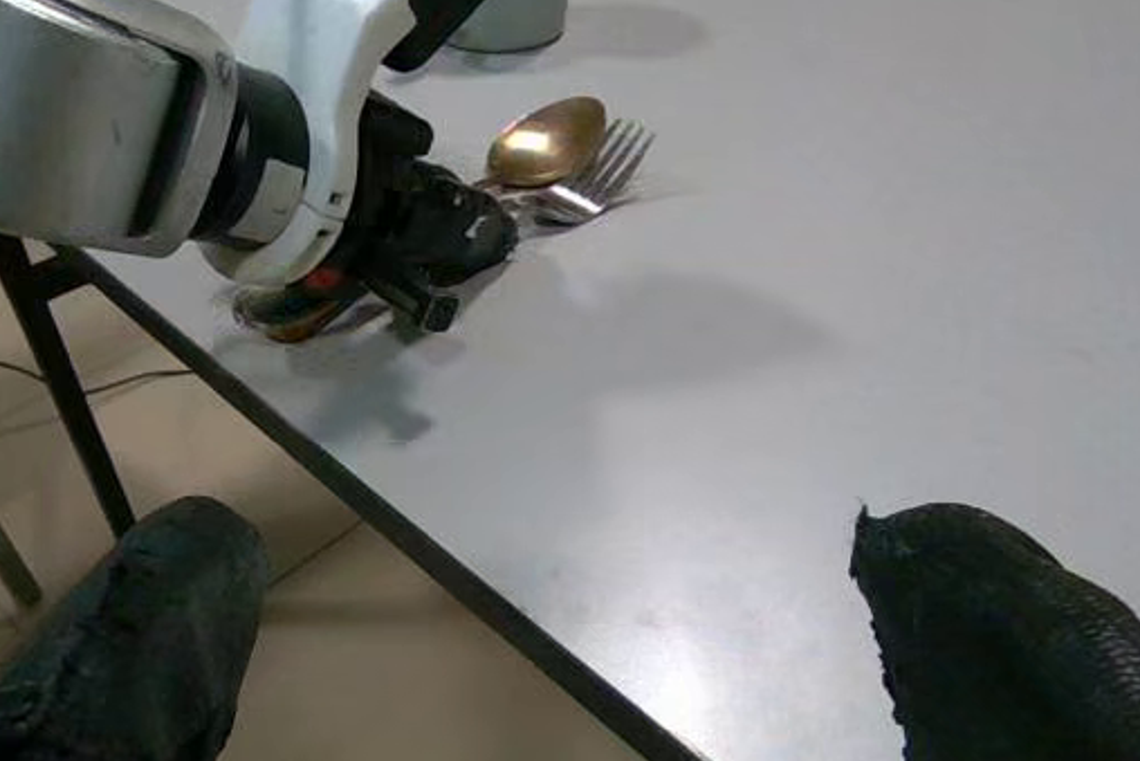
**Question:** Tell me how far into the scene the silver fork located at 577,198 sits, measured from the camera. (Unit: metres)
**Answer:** Approx. 0.372 metres

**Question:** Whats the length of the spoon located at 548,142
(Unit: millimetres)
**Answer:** Approx. 54 millimetres

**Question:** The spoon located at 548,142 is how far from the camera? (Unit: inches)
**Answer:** Approx. 15.0 inches

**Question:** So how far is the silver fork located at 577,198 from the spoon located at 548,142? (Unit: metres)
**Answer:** Approx. 0.030 metres

